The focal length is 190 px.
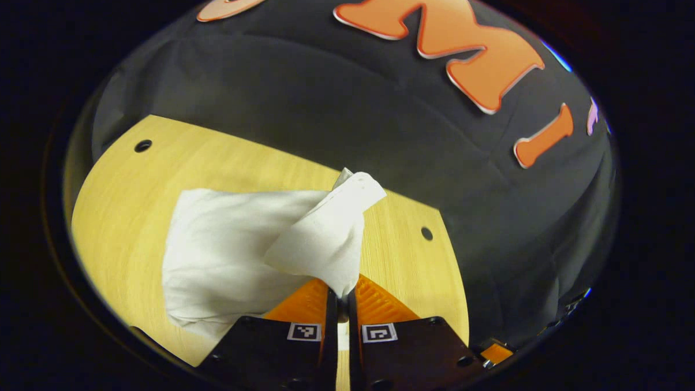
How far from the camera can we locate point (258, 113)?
320 mm

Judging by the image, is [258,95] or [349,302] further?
[258,95]

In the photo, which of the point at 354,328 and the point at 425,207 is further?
the point at 425,207

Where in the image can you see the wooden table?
(123, 192)

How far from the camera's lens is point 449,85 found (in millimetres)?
229

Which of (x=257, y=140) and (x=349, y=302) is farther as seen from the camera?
(x=257, y=140)

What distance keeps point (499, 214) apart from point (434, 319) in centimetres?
66.3

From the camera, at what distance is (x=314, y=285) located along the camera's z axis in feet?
0.34

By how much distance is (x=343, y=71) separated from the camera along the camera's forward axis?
244 mm

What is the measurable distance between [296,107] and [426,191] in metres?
0.43

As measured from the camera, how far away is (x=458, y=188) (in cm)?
49.6

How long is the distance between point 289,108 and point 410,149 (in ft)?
0.91

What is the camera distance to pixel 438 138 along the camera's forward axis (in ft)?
1.14

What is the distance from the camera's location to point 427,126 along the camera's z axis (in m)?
0.32

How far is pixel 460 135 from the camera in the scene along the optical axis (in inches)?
12.85

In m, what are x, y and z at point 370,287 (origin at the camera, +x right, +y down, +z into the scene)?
(0.015, 0.066, 0.103)

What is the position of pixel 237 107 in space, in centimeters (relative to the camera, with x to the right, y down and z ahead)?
(-23.2, -21.3, 30.0)

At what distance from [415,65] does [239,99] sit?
34.0 centimetres
